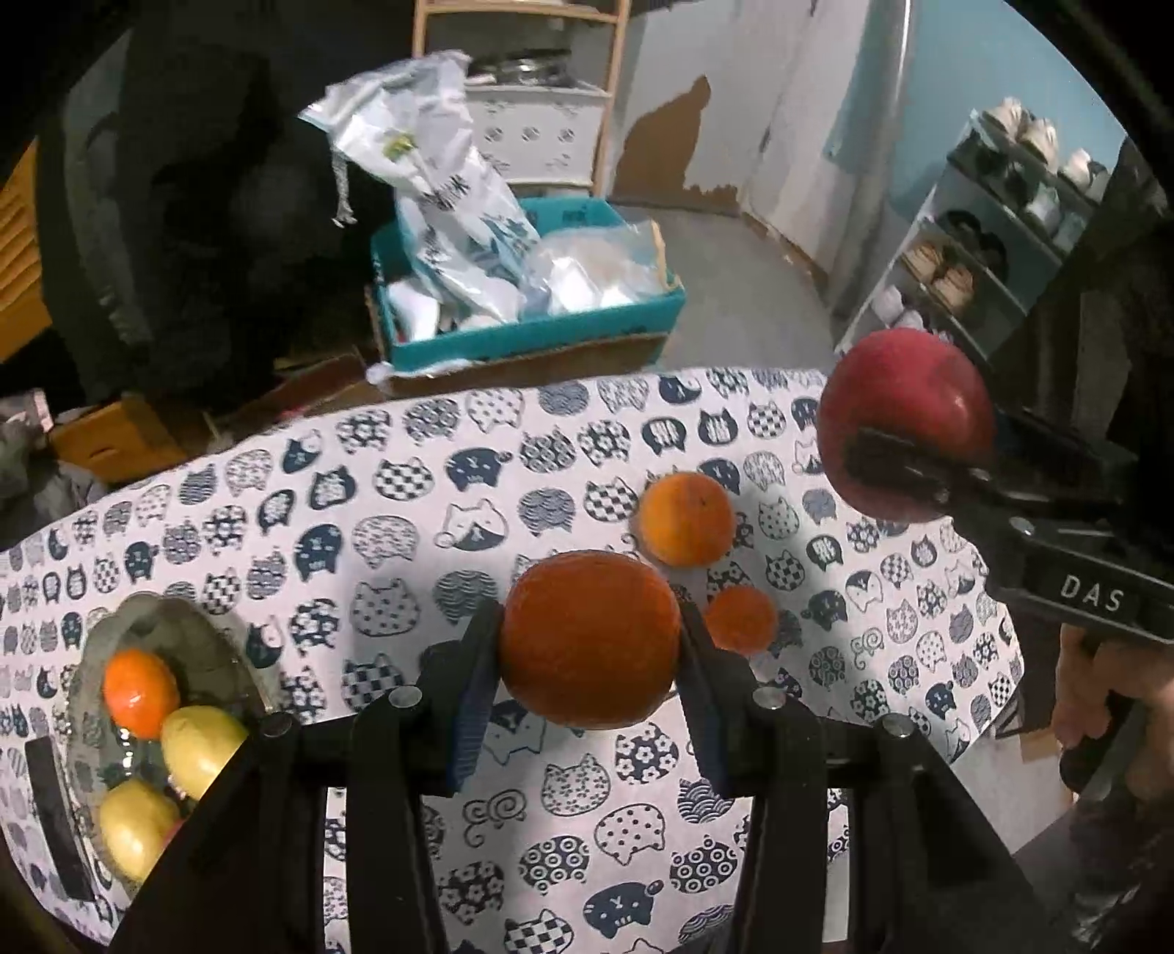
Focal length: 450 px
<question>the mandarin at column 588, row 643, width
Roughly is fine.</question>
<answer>4 cm</answer>
